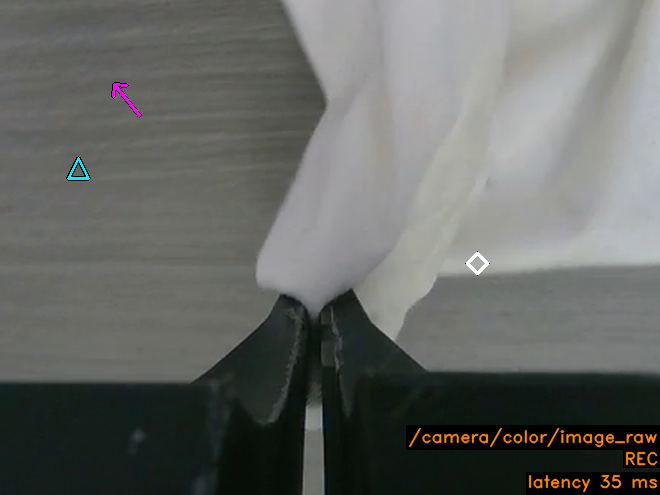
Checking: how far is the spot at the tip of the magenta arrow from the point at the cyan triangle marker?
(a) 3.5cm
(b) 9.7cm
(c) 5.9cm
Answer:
(a)
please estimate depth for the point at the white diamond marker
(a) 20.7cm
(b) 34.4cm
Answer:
(a)
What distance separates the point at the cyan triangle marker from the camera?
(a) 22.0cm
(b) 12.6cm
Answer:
(a)
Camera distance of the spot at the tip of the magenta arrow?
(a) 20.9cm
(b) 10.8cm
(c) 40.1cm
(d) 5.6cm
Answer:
(a)
